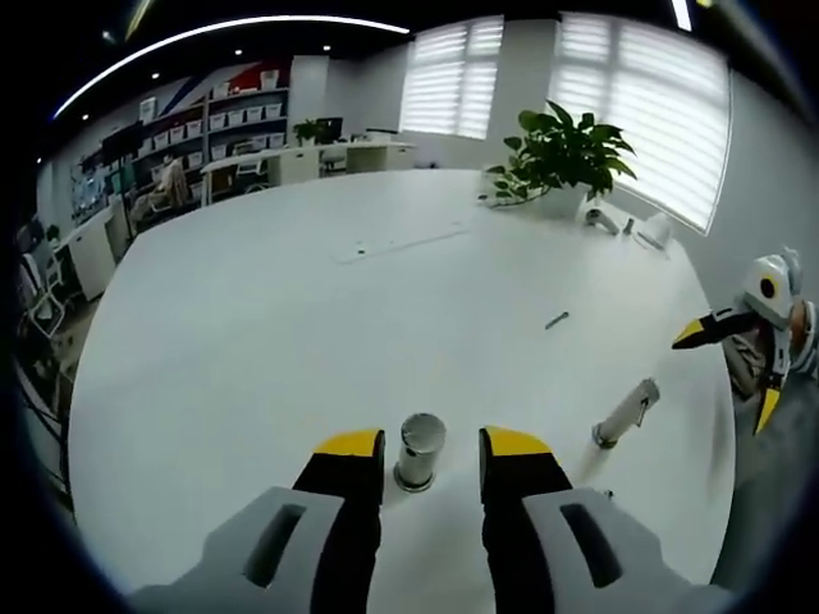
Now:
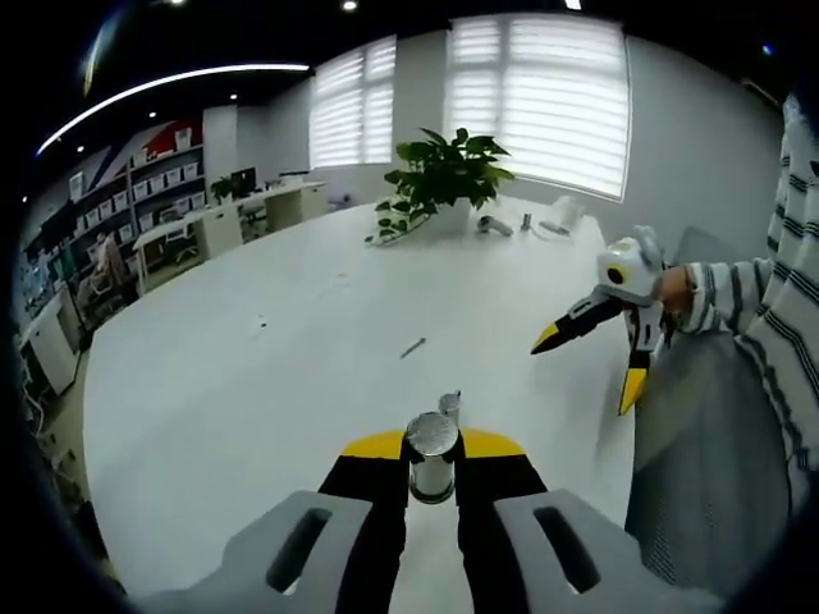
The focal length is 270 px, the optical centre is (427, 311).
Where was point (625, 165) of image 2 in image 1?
[715, 199]
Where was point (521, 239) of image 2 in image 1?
[623, 242]
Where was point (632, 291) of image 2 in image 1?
[775, 309]
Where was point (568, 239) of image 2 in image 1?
[664, 255]
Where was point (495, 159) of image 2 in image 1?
[617, 153]
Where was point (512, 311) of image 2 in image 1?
[637, 307]
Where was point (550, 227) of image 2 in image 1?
[647, 238]
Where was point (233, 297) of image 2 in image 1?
[320, 218]
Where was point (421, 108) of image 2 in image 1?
[523, 92]
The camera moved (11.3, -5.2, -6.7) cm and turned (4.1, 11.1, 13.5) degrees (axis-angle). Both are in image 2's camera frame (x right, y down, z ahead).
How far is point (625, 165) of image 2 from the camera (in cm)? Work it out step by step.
In image 1: (715, 199)
Lens distortion: too large to triangulate
Depth ≈ 152.7 cm
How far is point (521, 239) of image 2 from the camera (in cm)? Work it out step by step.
In image 1: (623, 242)
Lens distortion: too large to triangulate
Depth ≈ 87.3 cm
